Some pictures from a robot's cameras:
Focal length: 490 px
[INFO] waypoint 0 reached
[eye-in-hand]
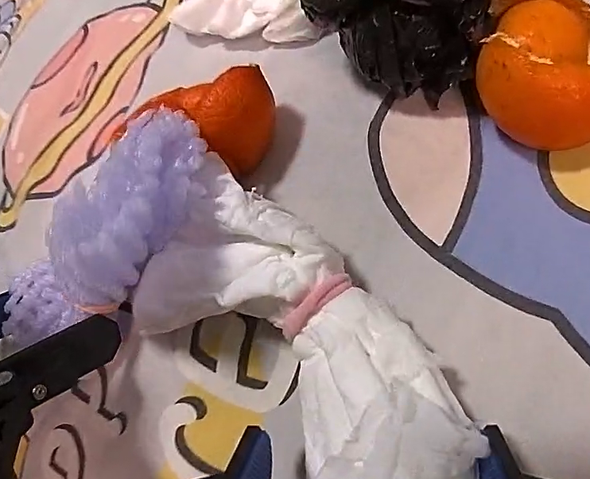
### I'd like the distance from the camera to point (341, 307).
5.2 inches

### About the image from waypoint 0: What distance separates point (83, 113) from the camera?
10.4 inches

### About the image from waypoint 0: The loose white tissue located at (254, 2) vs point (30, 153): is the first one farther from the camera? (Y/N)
N

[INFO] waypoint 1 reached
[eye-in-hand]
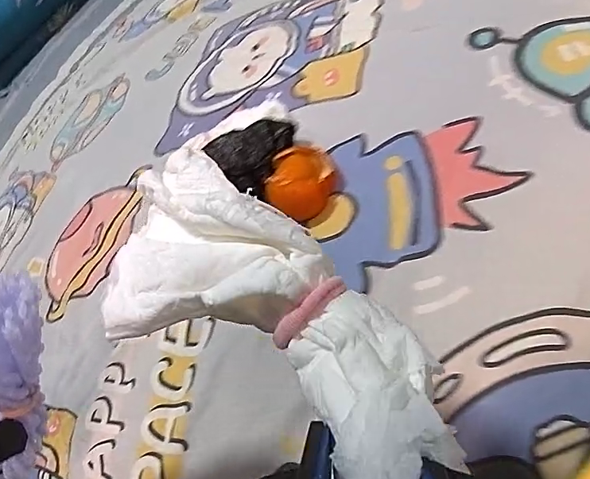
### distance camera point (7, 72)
53.9 inches

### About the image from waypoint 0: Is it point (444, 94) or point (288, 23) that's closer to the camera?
point (444, 94)

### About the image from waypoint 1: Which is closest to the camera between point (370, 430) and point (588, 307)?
point (370, 430)

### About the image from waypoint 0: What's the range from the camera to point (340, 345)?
5.0 inches

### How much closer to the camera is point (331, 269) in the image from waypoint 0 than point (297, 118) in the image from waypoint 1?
11.6 inches

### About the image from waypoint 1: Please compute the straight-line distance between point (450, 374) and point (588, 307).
3.3 inches

